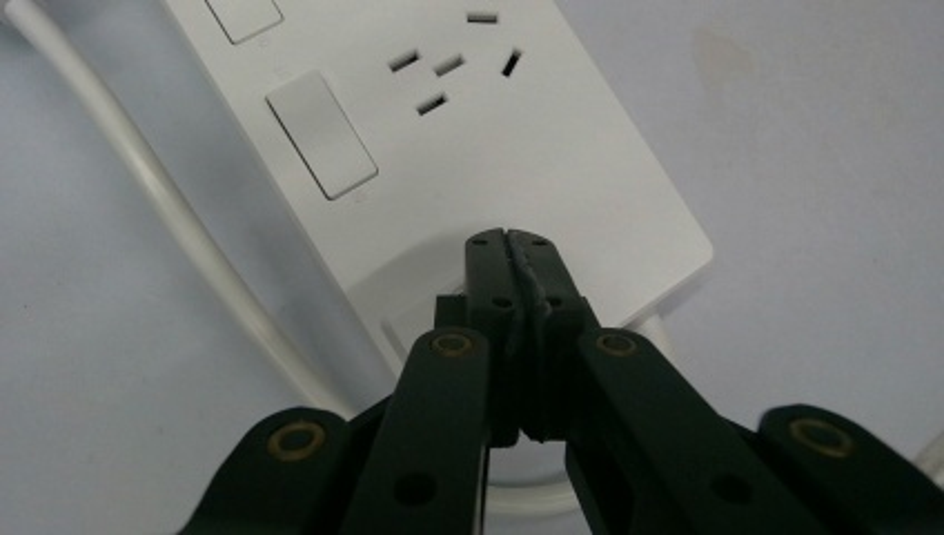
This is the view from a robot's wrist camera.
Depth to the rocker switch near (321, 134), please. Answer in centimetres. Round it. 11 centimetres.
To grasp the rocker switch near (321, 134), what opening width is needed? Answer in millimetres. Looks like 13 millimetres.
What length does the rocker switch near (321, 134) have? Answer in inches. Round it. Somewhere around 1 inch.
